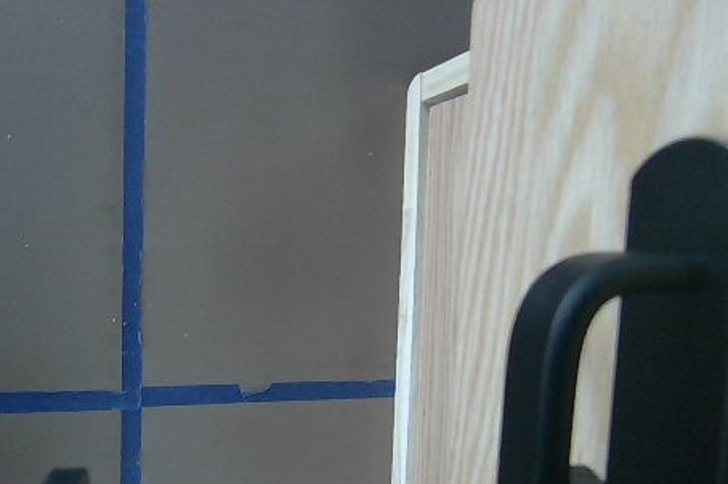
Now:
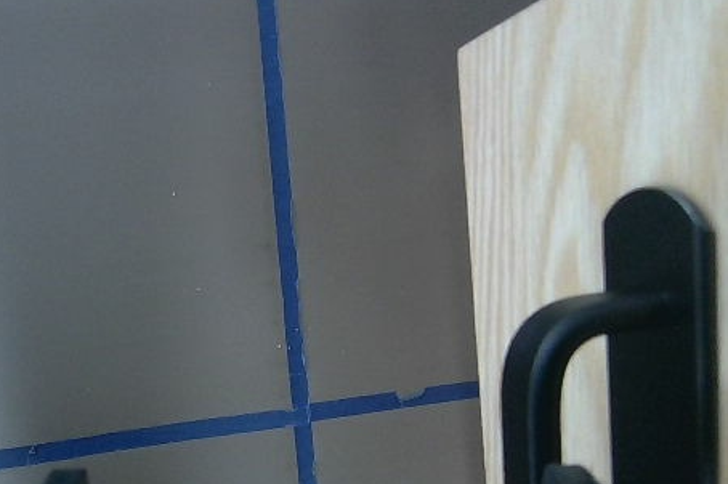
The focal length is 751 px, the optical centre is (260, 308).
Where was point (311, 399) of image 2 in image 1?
[144, 383]
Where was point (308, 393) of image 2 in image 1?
[141, 376]
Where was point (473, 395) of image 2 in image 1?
[323, 396]
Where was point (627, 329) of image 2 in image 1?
moved
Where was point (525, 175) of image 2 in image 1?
moved
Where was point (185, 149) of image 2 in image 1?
[27, 89]
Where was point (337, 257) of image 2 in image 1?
[189, 230]
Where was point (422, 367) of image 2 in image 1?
[270, 361]
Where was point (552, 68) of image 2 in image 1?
moved
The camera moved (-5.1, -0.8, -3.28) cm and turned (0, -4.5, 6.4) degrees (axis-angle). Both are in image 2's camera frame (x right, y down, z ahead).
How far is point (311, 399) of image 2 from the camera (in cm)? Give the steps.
Same point in image 1: (144, 383)
Lens distortion: small
Without the rotation = (144, 383) rotated by (0, 4.5, -6.4) degrees = (213, 391)
Parallax in x = 213 − 311 = -98 px
Pixels from centre = 213 − 260 = -47 px
Depth = (focal length × move right − pixels from centre × move ahead) ÷ parallax = (751 × (-5.1) − (-47) × (-3.28)) ÷ (-98) = (-3830.1 − 154.16) ÷ (-98) = -3984.26 ÷ (-98) = 40.7 cm
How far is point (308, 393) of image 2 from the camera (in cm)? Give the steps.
Same point in image 1: (141, 376)
Lens distortion: small
Without the rotation = (141, 376) rotated by (0, 4.5, -6.4) degrees = (209, 385)
Parallax in x = 209 − 308 = -99 px
Pixels from centre = 209 − 260 = -51 px
Depth = (focal length × move right − pixels from centre × move ahead) ÷ parallax = (751 × (-5.1) − (-51) × (-3.28)) ÷ (-99) = (-3830.1 − 167.28) ÷ (-99) = -3997.38 ÷ (-99) = 40.4 cm
